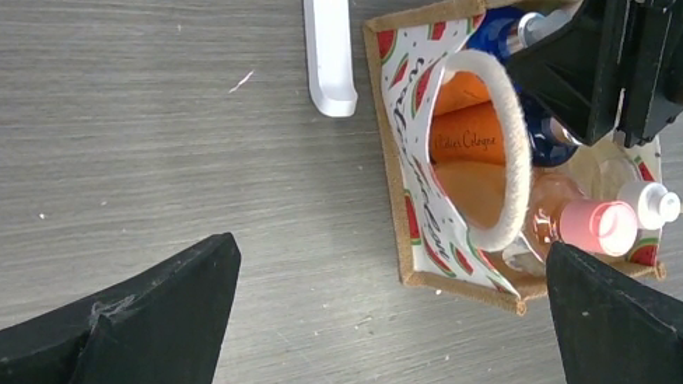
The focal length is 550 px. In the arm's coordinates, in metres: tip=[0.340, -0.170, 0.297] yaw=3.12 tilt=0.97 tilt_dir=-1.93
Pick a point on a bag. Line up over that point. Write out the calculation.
Bag: pixel (413, 48)
Where the gripper would land: (228, 210)
Offset right in the image ≈ 0.112 m
Offset up in the image ≈ 0.114 m
Image right, in the arm's axes = (cos(yaw), sin(yaw)) = (cos(3.12), sin(3.12)) = (-1.000, 0.022)
Image up, in the arm's axes = (-sin(yaw), cos(yaw)) = (-0.022, -1.000)
Move = offset right × image right + offset up × image up = 0.112 × (-1.000, 0.022) + 0.114 × (-0.022, -1.000) = (-0.115, -0.112) m
Target = tip + move = (0.340, -0.170) + (-0.115, -0.112) = (0.225, -0.282) m
Length of the move = √((-0.115)² + (-0.112)²) = 0.161 m
Lined up before the move (within 0.02 m)? 0.161 ≥ 0.02, so no
